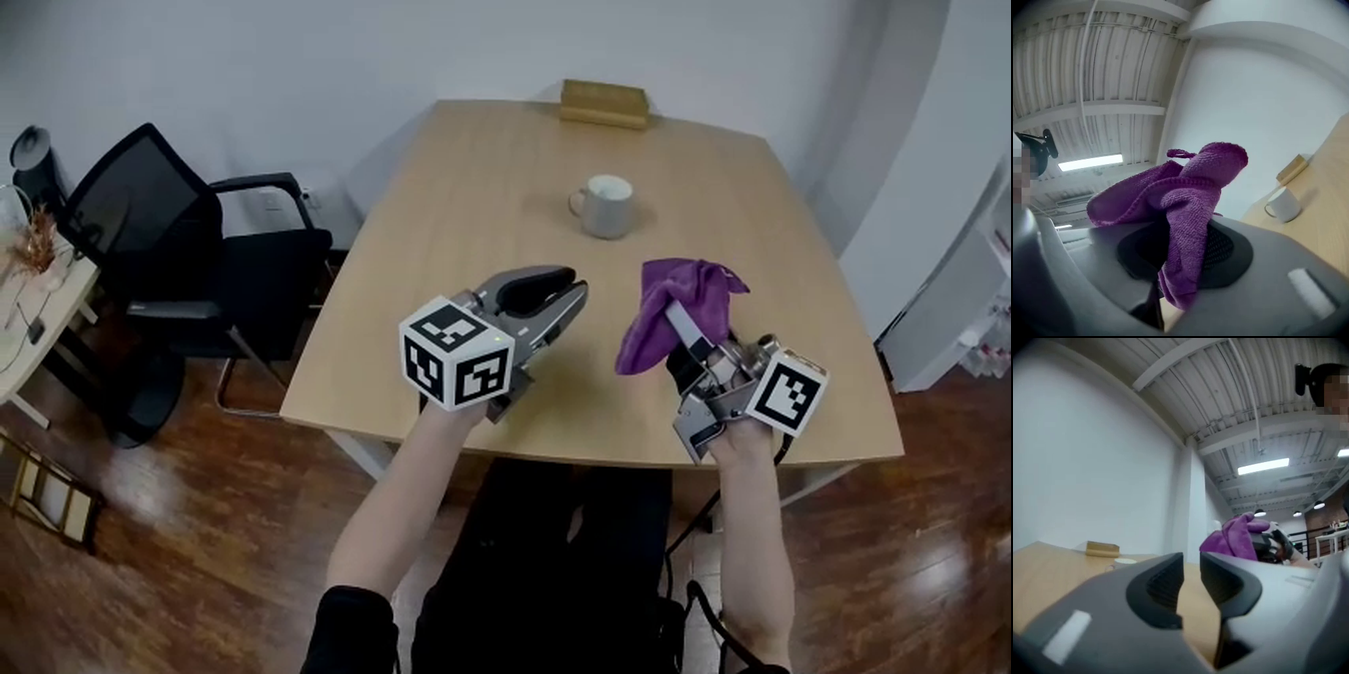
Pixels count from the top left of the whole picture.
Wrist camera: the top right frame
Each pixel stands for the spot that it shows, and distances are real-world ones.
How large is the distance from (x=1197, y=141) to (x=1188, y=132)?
22.1cm

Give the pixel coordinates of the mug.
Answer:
(1281, 203)

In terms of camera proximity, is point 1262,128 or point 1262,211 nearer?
point 1262,211

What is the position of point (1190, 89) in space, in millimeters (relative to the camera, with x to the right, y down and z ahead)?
(111, -1117, 1174)

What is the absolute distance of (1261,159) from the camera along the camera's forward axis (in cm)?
67.0

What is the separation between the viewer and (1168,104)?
150.3 centimetres

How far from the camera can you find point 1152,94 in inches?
60.66

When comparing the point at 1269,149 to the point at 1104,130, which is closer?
the point at 1269,149

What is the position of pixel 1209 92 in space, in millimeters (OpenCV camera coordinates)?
(316, -859, 940)

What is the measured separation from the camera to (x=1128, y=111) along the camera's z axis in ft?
4.417

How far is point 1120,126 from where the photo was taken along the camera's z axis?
1.731 metres

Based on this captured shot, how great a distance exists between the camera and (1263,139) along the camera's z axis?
0.625 metres

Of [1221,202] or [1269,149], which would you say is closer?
[1269,149]

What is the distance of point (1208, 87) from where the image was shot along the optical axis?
3.065 feet

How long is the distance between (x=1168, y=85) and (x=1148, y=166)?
6.680ft

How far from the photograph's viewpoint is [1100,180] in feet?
7.796

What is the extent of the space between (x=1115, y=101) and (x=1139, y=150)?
1281mm

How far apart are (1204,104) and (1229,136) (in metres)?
0.527
